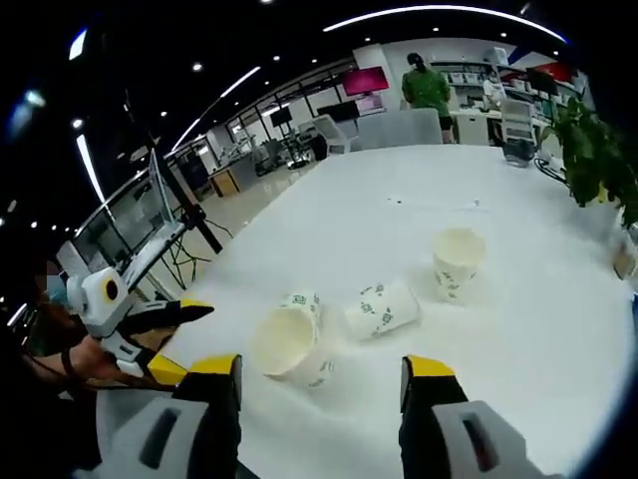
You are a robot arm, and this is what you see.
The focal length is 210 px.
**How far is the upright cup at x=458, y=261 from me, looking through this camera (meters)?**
0.20 metres from the camera.

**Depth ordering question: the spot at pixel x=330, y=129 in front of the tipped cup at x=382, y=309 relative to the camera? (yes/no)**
no

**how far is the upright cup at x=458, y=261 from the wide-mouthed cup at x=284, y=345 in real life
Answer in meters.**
0.21 metres

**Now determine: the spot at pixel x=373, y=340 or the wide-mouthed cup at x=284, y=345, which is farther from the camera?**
I'd go with the spot at pixel x=373, y=340.

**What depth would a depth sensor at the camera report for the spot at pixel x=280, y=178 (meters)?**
Looks like 4.10 metres.

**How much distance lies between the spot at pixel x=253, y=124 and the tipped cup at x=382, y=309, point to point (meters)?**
Close to 6.35 metres.

